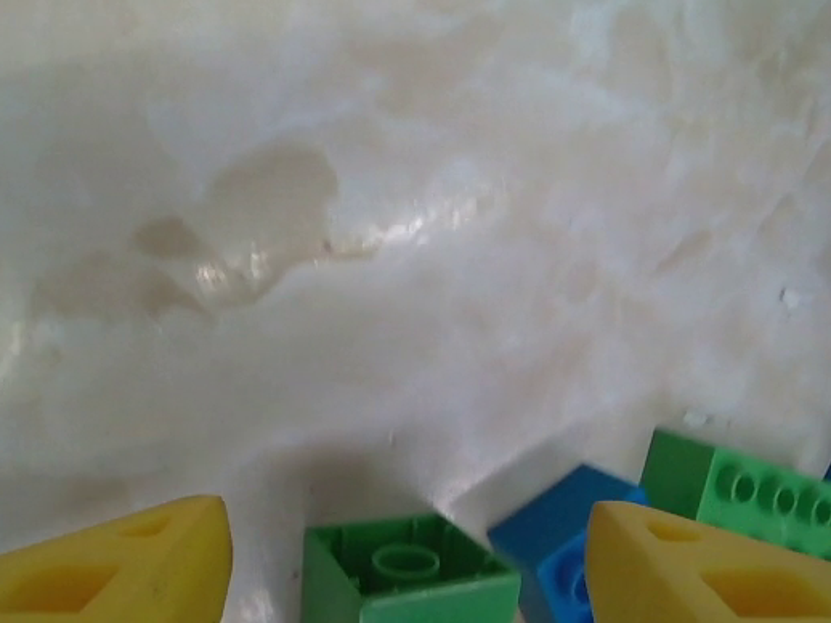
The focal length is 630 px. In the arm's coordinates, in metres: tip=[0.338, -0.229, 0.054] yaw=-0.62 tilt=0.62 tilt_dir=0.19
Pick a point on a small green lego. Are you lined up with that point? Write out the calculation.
Small green lego: pixel (408, 594)
Going straight down, the gripper lands at: (322, 464)
Offset right in the image ≈ 0.004 m
Offset up in the image ≈ -0.014 m
Image right, in the arm's axes = (cos(yaw), sin(yaw)) = (cos(-0.62), sin(-0.62)) = (0.814, -0.581)
Image up, in the arm's axes = (-sin(yaw), cos(yaw)) = (0.581, 0.814)
Move = offset right * image right + offset up * image up = 0.004 * (0.814, -0.581) + (-0.014) * (0.581, 0.814) = (-0.005, -0.014) m
Target = tip + move = (0.338, -0.229) + (-0.005, -0.014) = (0.333, -0.243) m
Distance to move = sqrt((-0.005)^2 + (-0.014)^2) = 0.015 m
Lined up (within 0.02 m)? 0.015 < 0.02, so yes
